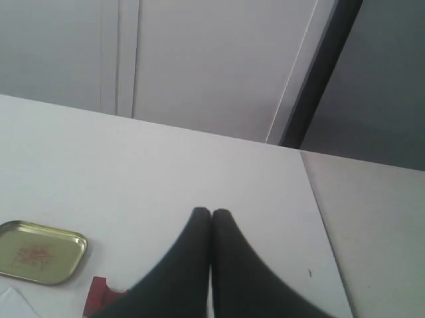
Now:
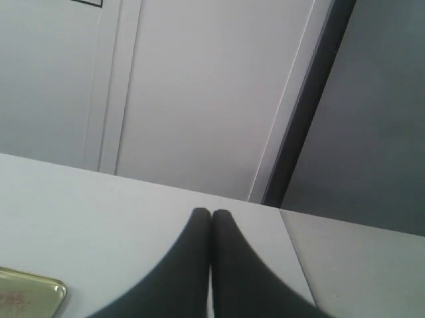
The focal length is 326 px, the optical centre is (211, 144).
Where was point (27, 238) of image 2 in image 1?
[46, 190]
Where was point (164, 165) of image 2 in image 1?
[179, 106]
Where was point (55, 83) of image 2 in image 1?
[56, 19]
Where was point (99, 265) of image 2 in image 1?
[118, 215]
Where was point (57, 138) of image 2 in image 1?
[67, 80]
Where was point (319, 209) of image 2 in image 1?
[342, 147]
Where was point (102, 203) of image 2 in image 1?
[118, 149]
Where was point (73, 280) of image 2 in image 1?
[93, 232]
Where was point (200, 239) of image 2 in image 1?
on the gripper
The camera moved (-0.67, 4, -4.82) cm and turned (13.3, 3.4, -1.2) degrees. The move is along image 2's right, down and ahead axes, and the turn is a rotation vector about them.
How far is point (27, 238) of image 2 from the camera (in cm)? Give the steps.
Match in image 1: (46, 190)
Lens distortion: small
With the camera's turn undone = (46, 190) rotated by (-13.3, -3.4, 1.2) degrees = (8, 270)
Disparity in y = 270 − 238 = 32 px
Pixels from centre = 270 − 144 = 126 px
Depth = (focal length × move down − pixels from centre × move ahead) / disparity = (326 × 4 − 126 × (-4.82)) / 32 = (1304 − (-607.32)) / 32 = 1911.32 / 32 = 59.7 cm
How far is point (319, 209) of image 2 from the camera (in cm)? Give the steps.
Match in image 1: (342, 147)
Lens distortion: small
With the camera's turn undone = (342, 147) rotated by (-13.3, -3.4, 1.2) degrees = (323, 226)
Disparity in y = 226 − 209 = 17 px
Pixels from centre = 226 − 144 = 82 px
Depth = (focal length × move down − pixels from centre × move ahead) / disparity = (326 × 4 − 82 × (-4.82)) / 17 = (1304 − (-395.24)) / 17 = 1699.24 / 17 = 100.0 cm
